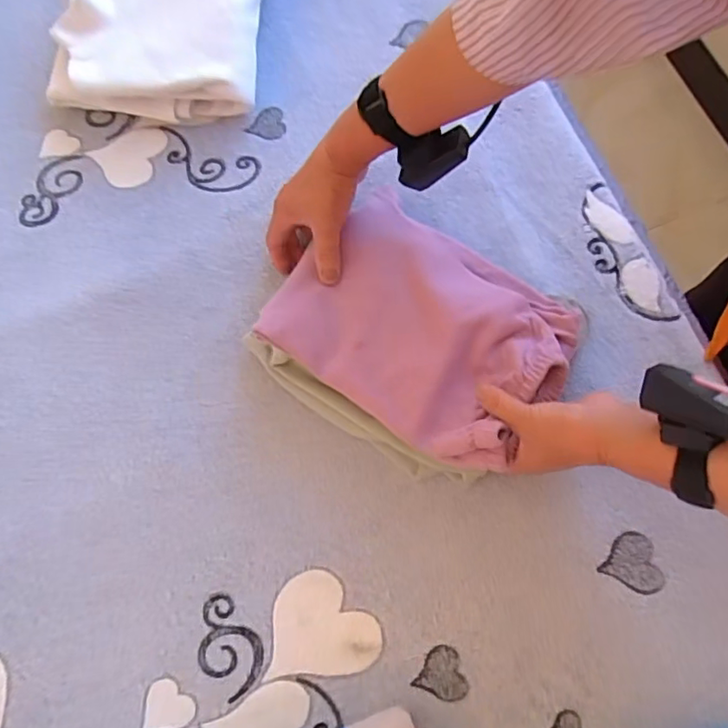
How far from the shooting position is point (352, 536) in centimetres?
54.7

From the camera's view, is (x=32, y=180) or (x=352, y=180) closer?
(x=352, y=180)

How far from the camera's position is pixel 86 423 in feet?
1.955

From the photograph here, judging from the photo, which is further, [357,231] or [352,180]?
[357,231]

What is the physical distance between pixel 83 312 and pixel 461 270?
395mm

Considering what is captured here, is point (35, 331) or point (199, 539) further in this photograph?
point (35, 331)

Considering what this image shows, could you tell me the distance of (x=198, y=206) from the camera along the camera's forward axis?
0.640m

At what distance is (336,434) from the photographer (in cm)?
56.8

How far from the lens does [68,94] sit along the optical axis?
653 mm

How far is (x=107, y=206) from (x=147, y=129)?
102mm

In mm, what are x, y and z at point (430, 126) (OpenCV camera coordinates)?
(57, -198, 451)

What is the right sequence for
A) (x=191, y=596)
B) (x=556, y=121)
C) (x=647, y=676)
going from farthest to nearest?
(x=556, y=121) → (x=191, y=596) → (x=647, y=676)

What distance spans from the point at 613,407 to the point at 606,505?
136mm

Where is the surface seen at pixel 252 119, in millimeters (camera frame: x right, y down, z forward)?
(-128, -291, 664)

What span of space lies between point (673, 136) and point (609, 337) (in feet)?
2.809

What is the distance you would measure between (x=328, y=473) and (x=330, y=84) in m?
0.451

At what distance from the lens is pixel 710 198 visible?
1.161 meters

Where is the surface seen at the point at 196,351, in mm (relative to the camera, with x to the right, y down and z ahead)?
(-168, -14, 600)

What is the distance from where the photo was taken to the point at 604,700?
48.1 centimetres

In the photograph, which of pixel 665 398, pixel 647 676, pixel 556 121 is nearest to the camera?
pixel 665 398

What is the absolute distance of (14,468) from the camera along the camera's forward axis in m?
0.594

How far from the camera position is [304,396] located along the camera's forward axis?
0.567 m

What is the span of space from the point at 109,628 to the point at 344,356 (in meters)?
0.325
